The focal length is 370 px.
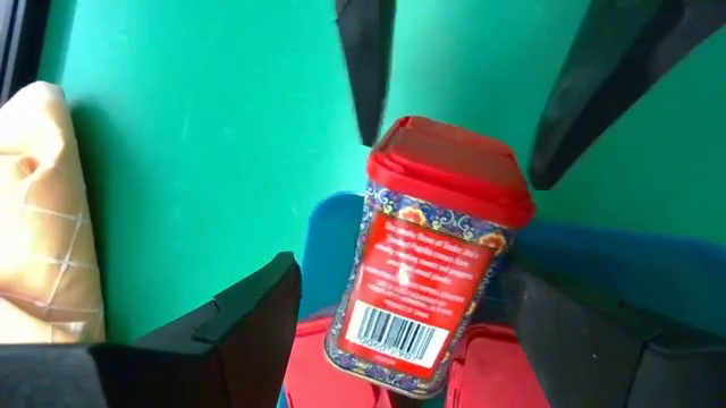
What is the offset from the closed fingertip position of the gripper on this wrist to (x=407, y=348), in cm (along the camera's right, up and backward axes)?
(0.2, -2.4, -0.1)

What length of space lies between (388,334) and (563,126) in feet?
0.249

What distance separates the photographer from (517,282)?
0.308 feet

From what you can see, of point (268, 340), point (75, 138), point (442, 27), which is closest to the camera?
point (268, 340)

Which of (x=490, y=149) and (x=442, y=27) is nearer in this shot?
(x=490, y=149)

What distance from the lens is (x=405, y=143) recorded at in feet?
0.344

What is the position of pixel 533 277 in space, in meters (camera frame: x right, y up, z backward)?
(0.040, -0.017, -0.087)

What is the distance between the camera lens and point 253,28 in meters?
0.272

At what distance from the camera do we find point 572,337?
0.074 metres

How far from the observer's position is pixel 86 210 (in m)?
0.274

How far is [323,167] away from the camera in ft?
0.828

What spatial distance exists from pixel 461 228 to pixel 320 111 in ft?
0.607

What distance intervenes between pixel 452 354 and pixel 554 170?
61mm

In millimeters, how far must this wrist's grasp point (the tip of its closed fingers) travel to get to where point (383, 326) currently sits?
17

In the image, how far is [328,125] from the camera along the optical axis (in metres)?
0.254

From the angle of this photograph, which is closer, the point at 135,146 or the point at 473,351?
the point at 473,351

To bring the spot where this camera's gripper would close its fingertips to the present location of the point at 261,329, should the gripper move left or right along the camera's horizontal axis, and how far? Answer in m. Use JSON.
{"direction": "left", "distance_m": 0.032}

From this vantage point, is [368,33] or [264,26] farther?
[264,26]

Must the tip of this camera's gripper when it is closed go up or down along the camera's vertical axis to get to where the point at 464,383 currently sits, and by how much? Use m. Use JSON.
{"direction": "down", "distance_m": 0.046}

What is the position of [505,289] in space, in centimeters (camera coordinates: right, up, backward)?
(3.9, -2.3, -10.2)

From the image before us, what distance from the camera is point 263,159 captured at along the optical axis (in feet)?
0.859

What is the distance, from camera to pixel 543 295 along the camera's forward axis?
0.271 feet

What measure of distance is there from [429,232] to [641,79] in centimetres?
6.0

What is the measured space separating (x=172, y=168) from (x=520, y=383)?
0.265 meters

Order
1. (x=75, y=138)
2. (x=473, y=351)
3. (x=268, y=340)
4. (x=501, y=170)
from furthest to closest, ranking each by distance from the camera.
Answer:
(x=75, y=138)
(x=473, y=351)
(x=501, y=170)
(x=268, y=340)

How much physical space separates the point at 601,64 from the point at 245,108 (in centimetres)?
23.5

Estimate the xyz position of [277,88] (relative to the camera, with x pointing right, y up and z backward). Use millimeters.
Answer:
(-64, 85, -264)
